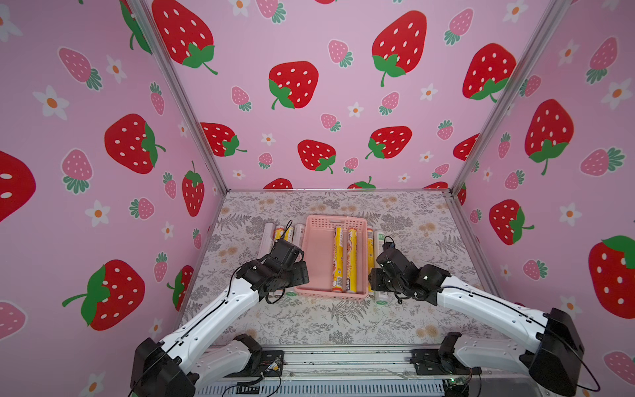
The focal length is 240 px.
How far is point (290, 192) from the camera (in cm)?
124.3
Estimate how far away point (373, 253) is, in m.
0.973
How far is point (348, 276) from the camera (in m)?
0.910
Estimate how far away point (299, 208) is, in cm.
116.5
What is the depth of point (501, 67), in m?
0.835
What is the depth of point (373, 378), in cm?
73.3
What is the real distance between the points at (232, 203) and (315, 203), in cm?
40.4
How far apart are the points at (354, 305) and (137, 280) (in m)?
0.690
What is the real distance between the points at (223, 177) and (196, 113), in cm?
33.3
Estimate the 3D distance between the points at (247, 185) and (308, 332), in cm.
78.0
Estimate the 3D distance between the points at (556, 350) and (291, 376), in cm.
64.9
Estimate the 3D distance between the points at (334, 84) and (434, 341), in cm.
95.6
